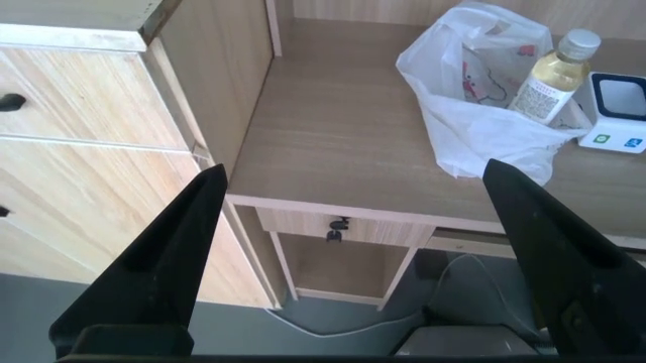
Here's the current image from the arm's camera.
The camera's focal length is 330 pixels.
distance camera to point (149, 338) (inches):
2.7
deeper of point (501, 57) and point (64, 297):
point (64, 297)
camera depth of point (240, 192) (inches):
18.9
